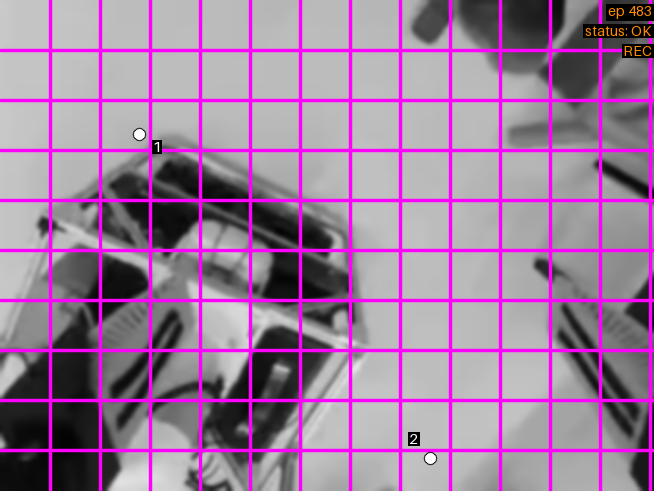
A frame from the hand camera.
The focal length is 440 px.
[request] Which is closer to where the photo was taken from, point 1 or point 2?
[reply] point 1
